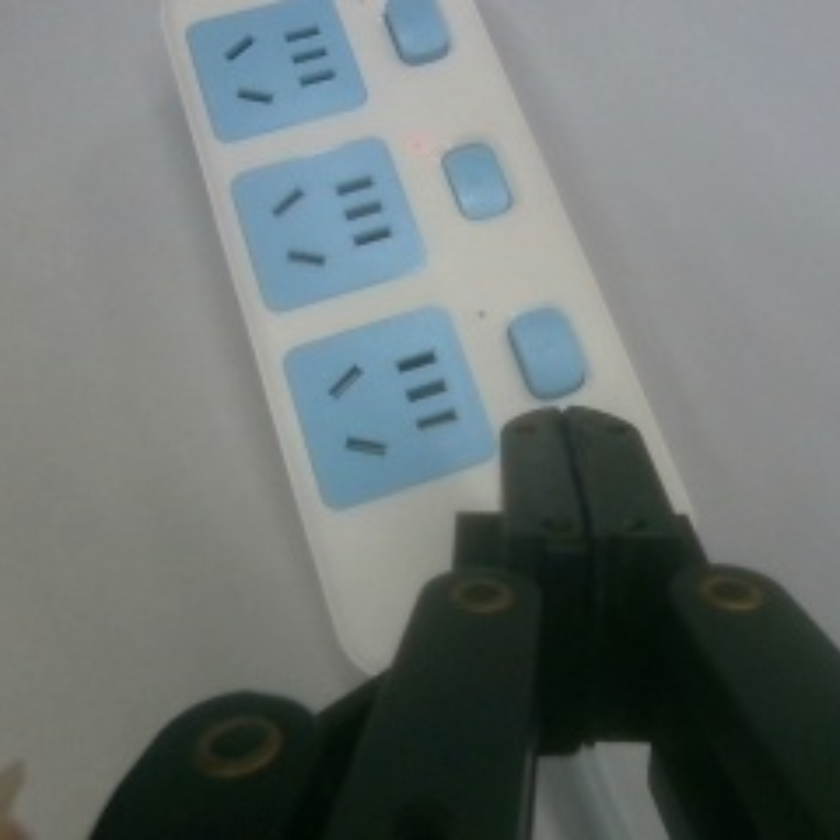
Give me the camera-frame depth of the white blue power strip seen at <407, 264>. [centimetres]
15.7 centimeters

